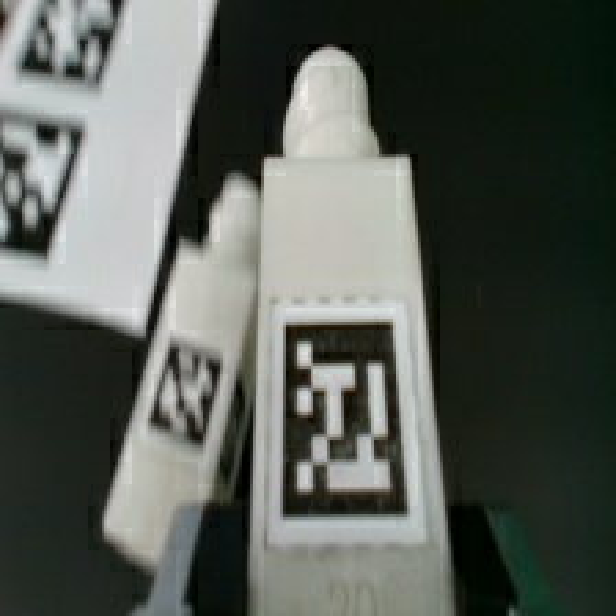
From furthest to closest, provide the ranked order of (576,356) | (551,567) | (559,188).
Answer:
(559,188) > (576,356) > (551,567)

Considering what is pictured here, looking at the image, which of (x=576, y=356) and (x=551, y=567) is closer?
(x=551, y=567)

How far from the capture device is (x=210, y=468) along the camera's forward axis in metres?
0.136

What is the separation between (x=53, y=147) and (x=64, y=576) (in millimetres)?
113

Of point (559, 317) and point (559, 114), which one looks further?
point (559, 114)

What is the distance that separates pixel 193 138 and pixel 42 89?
0.259ft

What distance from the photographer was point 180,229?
194 mm

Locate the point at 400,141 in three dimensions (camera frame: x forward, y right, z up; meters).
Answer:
(0.206, 0.042, 0.043)

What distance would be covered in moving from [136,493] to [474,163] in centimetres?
16.2

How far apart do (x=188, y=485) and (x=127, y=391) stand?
0.055m

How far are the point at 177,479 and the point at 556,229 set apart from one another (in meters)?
0.168

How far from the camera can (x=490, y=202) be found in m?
0.197

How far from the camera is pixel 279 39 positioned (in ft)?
0.733

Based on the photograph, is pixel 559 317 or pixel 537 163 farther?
pixel 537 163

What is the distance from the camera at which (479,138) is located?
206 mm

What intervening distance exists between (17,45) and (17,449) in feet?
0.408

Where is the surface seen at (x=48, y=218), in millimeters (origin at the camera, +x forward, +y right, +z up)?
(195, -118, 21)

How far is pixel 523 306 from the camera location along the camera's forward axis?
0.601 ft

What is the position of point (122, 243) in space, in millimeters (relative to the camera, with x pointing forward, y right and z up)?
(192, -84, 15)

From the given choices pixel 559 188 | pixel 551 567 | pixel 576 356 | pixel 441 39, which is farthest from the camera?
pixel 441 39

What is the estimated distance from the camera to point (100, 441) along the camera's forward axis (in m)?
0.170

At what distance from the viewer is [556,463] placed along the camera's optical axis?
0.166 metres

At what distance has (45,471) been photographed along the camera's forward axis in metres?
0.167
